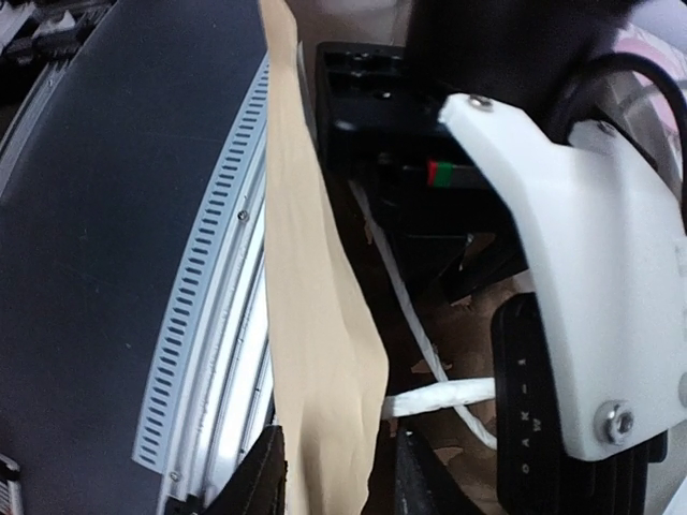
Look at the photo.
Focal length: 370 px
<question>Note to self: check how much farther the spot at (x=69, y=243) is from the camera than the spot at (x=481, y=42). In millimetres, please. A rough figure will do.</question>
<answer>roughly 306 mm</answer>
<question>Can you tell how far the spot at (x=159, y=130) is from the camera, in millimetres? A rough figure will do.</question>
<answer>roughly 407 mm</answer>
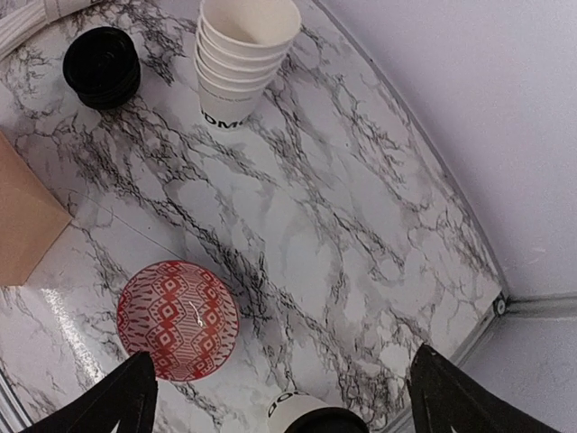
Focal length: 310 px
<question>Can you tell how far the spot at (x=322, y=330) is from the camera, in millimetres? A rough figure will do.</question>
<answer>roughly 357 mm</answer>
